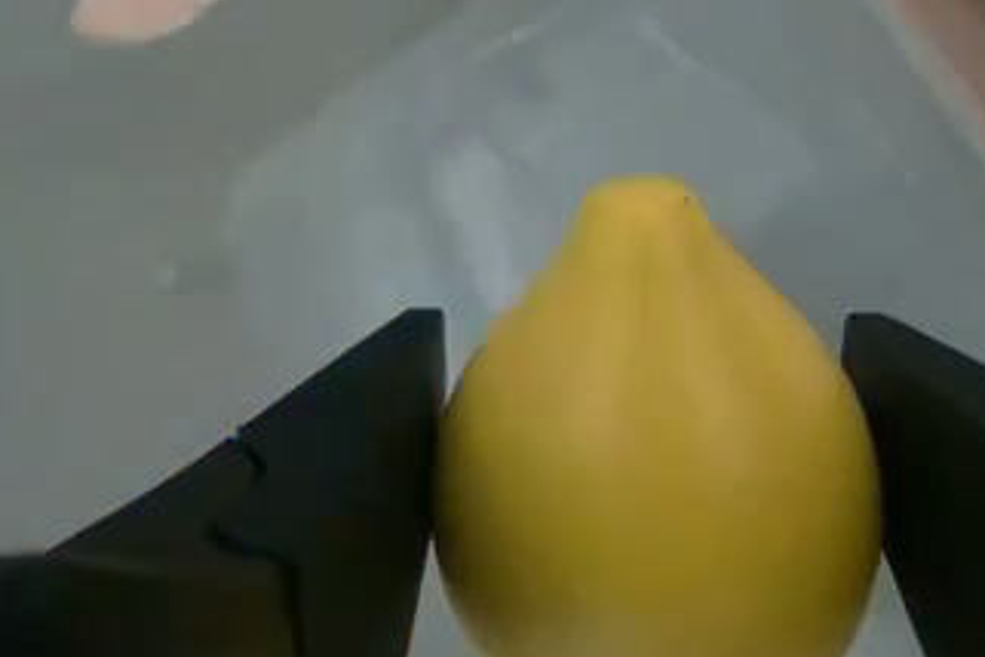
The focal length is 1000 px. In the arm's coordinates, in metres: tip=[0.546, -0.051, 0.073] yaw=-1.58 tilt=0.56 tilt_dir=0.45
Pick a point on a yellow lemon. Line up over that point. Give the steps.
Yellow lemon: at (648, 437)
Where the gripper would land: (661, 367)
Gap right in the image ≈ 0.005 m
Gap up in the image ≈ -0.005 m
Image right, in the arm's axes = (cos(yaw), sin(yaw)) = (cos(-1.58), sin(-1.58)) = (-0.009, -1.000)
Image up, in the arm's axes = (-sin(yaw), cos(yaw)) = (1.000, -0.009)
Move = gap right × image right + gap up × image up = 0.005 × (-0.009, -1.000) + (-0.005) × (1.000, -0.009) = (-0.005, -0.005) m
New position = tip + move = (0.546, -0.051) + (-0.005, -0.005) = (0.541, -0.056) m
Distance to move = √((-0.005)² + (-0.005)²) = 0.007 m
Lined up to begin with (within 0.02 m)? 0.007 < 0.02, so yes
